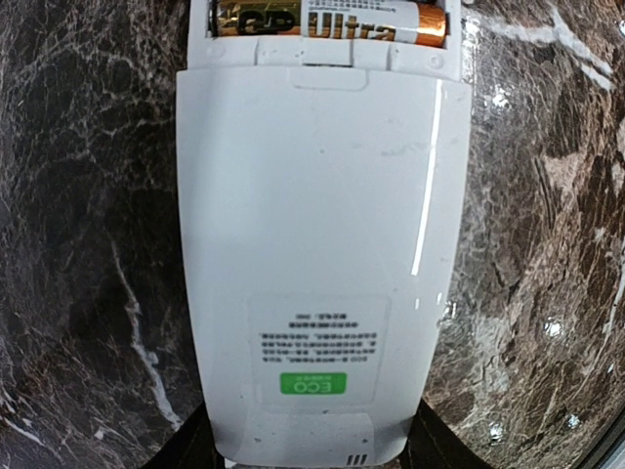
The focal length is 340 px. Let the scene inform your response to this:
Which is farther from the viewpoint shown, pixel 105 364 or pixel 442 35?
pixel 105 364

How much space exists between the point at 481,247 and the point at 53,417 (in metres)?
0.173

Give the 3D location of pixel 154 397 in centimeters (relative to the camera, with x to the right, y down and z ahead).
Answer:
(-4.9, 5.3, 9.4)

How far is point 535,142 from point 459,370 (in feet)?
0.235

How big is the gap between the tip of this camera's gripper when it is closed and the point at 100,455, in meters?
0.103

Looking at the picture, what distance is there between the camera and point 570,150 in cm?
7.2

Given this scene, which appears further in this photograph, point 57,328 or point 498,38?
point 57,328

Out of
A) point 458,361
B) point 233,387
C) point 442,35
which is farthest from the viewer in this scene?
point 458,361

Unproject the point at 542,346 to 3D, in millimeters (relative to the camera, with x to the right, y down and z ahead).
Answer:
(83, 38, 92)

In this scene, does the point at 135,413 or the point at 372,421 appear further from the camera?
the point at 135,413

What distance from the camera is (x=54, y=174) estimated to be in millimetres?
72

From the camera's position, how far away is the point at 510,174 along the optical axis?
7.4 centimetres

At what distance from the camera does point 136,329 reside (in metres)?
0.086

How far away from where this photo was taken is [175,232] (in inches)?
3.04

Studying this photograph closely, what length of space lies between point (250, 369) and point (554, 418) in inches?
5.55

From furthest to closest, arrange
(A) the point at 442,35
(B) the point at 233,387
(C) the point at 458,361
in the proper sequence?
(C) the point at 458,361 > (B) the point at 233,387 > (A) the point at 442,35

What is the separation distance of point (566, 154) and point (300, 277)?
0.082 m

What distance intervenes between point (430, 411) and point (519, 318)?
0.134ft

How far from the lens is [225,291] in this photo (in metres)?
0.063

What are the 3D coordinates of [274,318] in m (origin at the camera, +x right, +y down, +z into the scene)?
(-0.006, 0.016, 0.065)

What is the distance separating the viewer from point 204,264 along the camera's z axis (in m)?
0.062

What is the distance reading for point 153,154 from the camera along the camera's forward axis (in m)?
0.072

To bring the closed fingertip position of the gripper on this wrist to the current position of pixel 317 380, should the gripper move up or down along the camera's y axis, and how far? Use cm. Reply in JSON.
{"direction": "up", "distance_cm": 2.2}

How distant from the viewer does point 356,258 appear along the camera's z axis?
6.1 centimetres

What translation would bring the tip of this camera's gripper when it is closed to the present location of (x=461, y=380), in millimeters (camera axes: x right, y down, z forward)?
(49, -7, 2)

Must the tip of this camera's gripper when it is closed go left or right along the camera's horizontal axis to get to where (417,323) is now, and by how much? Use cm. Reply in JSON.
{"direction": "right", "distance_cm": 2.1}
